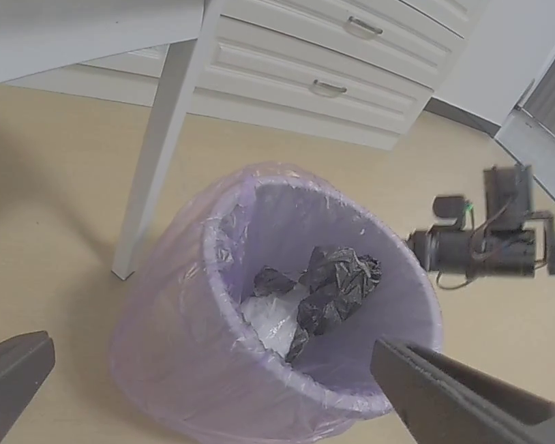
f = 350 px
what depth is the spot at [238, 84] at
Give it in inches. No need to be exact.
32
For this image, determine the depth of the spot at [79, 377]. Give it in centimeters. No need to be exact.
35
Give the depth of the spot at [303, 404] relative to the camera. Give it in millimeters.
215
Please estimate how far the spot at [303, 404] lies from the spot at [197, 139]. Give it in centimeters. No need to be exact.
67
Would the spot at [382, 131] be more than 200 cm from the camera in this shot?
no
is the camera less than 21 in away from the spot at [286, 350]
yes
